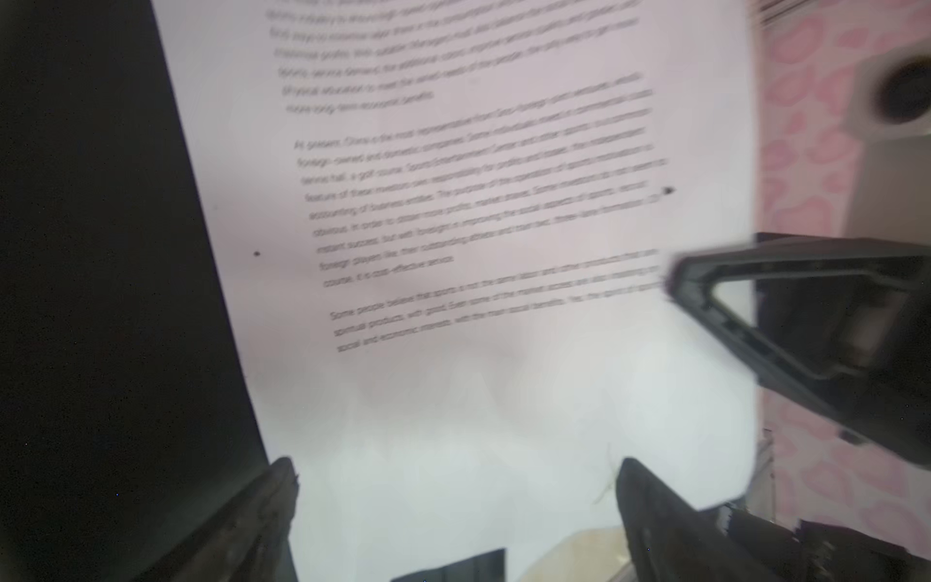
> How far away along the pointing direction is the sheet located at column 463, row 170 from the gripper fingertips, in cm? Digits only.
7.5
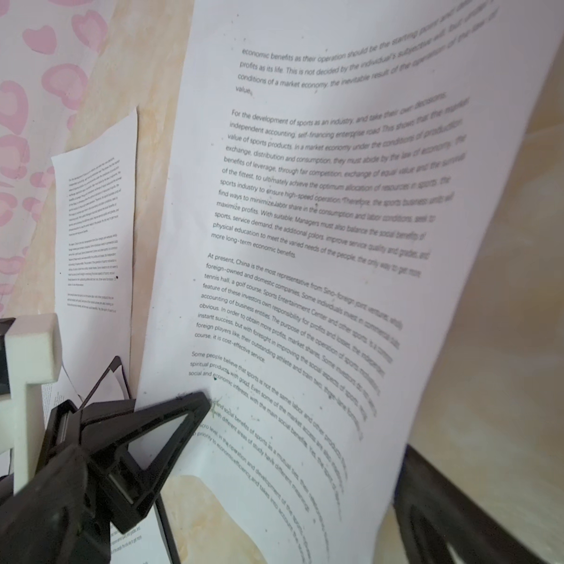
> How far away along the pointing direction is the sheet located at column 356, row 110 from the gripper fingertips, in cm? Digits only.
12.1
